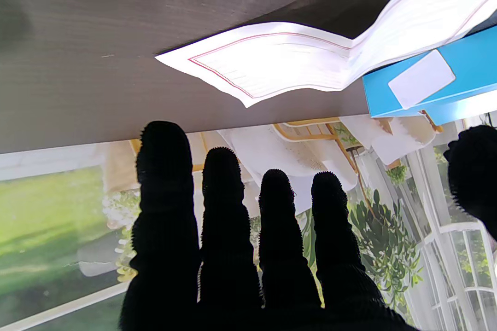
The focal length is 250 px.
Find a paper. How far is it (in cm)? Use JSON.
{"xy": [264, 60], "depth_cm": 20.5}
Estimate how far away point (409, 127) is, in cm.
105.9
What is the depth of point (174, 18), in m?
0.130
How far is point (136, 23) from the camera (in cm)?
12.7
